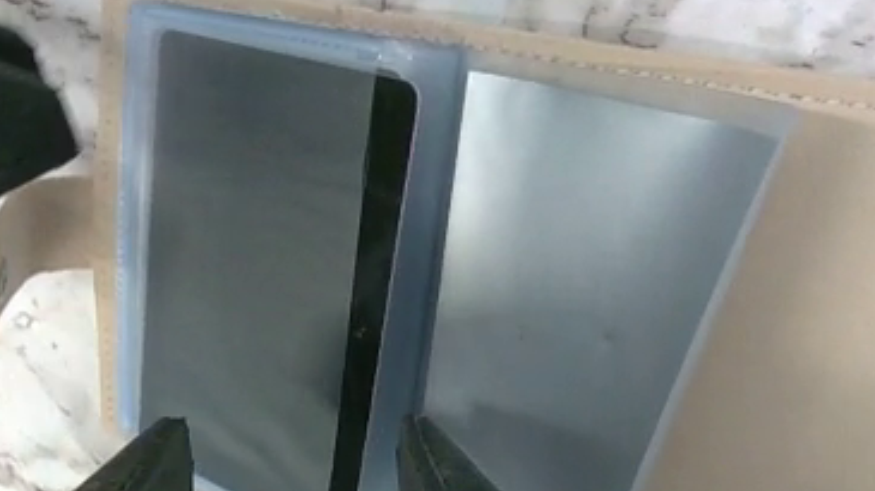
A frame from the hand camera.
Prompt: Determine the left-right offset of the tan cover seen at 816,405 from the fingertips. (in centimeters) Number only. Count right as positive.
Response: 7

